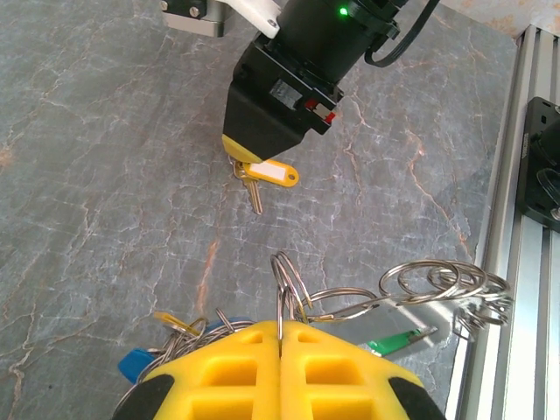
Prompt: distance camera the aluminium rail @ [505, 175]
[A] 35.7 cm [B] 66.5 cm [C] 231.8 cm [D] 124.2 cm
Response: [A] 35.7 cm

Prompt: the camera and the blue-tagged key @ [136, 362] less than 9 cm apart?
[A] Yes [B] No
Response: [B] No

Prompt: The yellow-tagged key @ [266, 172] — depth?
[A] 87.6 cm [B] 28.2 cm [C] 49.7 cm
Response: [B] 28.2 cm

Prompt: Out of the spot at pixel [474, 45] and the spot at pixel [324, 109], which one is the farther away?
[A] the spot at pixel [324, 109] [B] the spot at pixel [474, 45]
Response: [B] the spot at pixel [474, 45]

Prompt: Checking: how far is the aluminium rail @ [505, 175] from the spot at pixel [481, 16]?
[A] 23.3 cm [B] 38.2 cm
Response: [B] 38.2 cm

